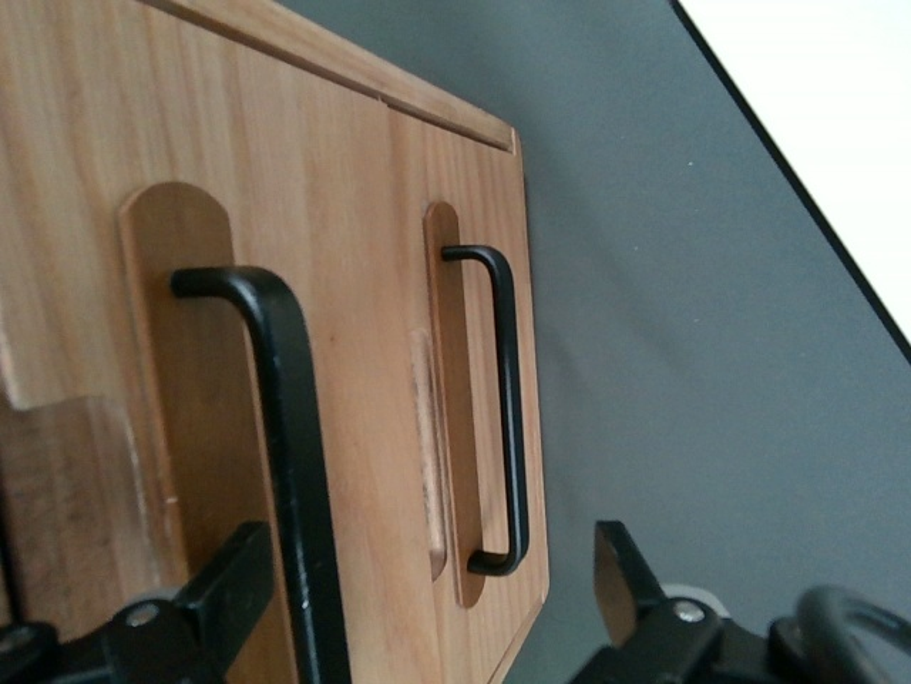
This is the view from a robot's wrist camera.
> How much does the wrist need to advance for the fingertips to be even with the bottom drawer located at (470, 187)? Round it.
~16 cm.
